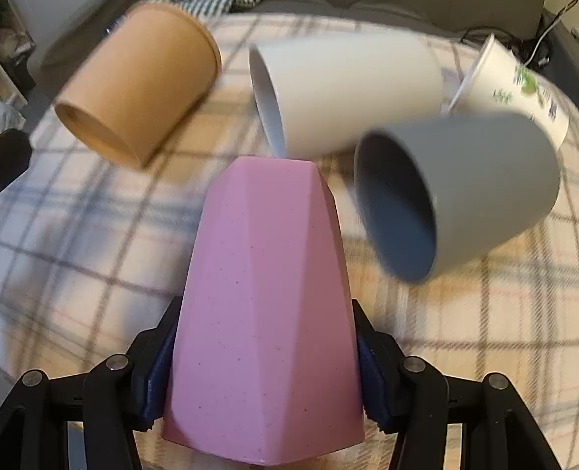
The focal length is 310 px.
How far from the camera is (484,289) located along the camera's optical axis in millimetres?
146

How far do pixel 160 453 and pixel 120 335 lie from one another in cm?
6.8

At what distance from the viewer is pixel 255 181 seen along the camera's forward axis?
0.10 m

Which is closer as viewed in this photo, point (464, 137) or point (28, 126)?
point (464, 137)

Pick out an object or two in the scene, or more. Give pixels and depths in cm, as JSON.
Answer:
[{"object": "plaid table", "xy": [67, 249], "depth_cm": 16.1}, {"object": "pink faceted cup", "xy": [266, 303], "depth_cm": 8.2}]

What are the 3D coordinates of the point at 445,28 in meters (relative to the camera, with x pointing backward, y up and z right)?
(-0.617, 0.558, 0.444)

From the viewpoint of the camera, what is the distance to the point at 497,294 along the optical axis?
144 mm

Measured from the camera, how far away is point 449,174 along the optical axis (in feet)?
0.31

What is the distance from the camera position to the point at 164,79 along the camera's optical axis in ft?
0.48

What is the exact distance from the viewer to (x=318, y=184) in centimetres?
10.5

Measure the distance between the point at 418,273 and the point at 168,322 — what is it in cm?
10.6

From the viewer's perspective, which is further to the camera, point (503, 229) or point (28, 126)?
point (28, 126)

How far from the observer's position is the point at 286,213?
9.6 cm

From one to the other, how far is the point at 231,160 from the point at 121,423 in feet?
0.53

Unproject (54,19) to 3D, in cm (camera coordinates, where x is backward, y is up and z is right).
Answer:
(-90.2, 110.8, -118.0)

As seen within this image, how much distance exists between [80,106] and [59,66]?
68.2cm

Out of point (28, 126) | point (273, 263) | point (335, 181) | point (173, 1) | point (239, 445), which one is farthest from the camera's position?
point (28, 126)

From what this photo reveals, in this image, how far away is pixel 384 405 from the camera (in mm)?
69
